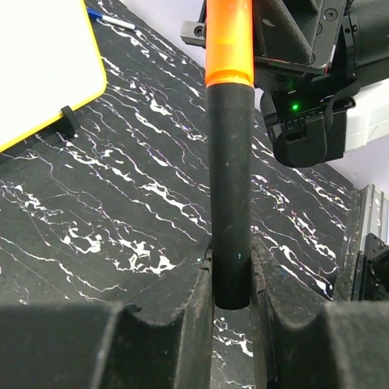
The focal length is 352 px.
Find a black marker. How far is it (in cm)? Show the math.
Position in the image: (229, 187)
Endpoints: (208, 154), (250, 154)
Span in pixels = 250 - 208 = 42 px
True span ~ 1.4 cm
Depth = focal length * true span / span in pixels = 352 * 1.4 / 42 = 11.7 cm
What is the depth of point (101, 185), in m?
0.45
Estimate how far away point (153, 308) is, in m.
0.07
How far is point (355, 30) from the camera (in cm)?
23.8
